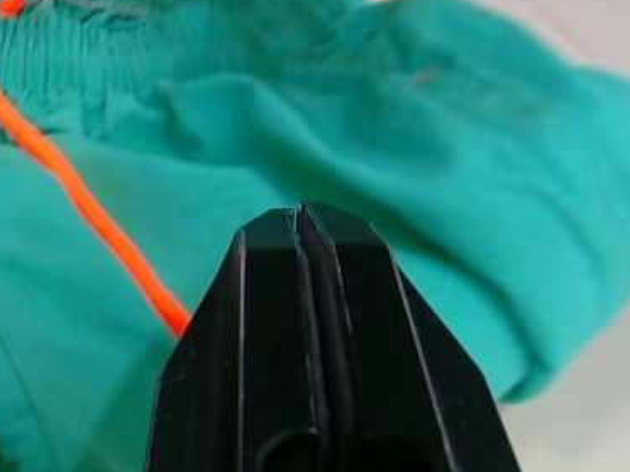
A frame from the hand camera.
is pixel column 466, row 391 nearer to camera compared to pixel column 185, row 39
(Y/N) Y
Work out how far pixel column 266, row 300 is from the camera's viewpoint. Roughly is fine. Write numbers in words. Seven centimetres
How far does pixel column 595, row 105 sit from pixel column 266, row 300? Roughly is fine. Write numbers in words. Twelve centimetres
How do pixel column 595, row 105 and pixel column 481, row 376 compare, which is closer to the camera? Pixel column 481, row 376
